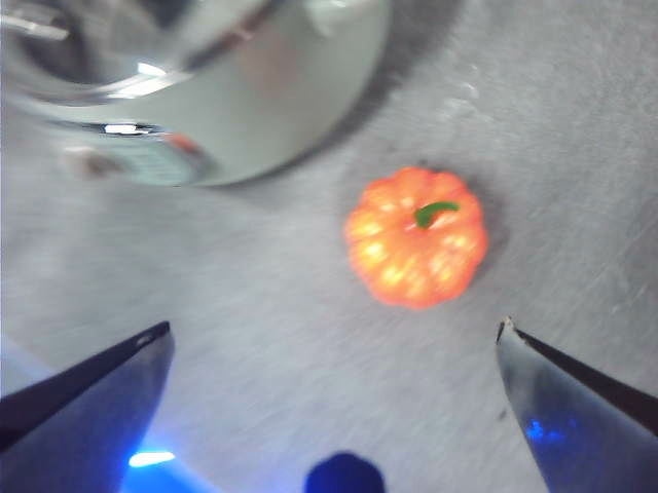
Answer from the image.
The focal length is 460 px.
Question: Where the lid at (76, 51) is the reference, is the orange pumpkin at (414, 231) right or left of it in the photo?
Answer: right

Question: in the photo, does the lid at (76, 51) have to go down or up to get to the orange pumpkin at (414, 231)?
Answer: down

